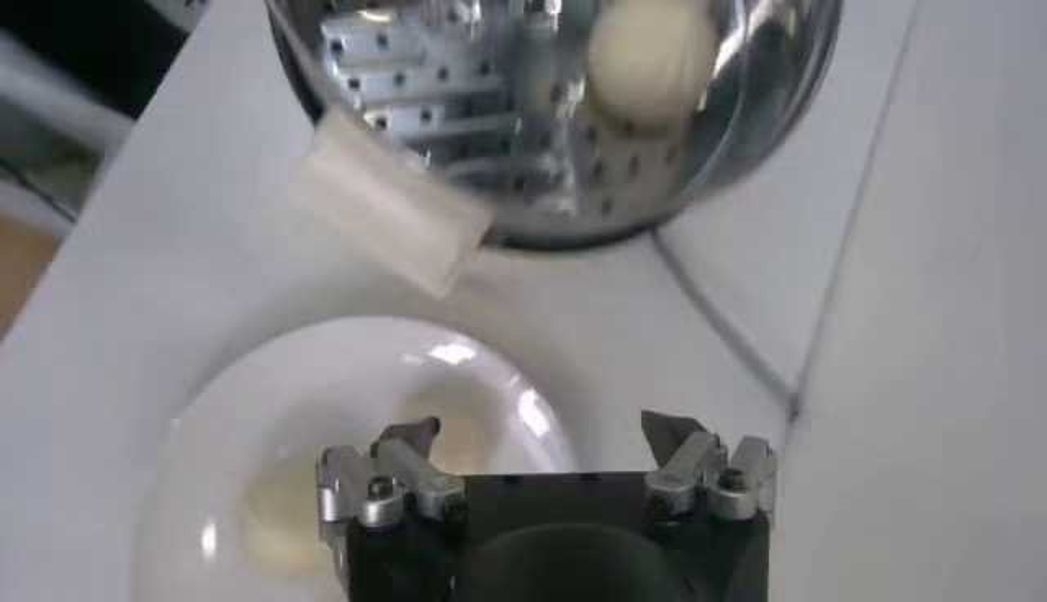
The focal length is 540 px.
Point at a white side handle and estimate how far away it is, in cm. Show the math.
Location: (391, 205)
Opposite edges: (308, 152), (470, 259)
Apparent size = sqrt((470 - 308)**2 + (259 - 152)**2) = 194 px
Real size ~ 8.4 cm
Depth = focal length * real size / apparent size = 540 * 8.4 / 194 = 23.4 cm
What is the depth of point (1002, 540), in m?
0.515
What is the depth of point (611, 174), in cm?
31.6
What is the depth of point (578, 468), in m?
0.439
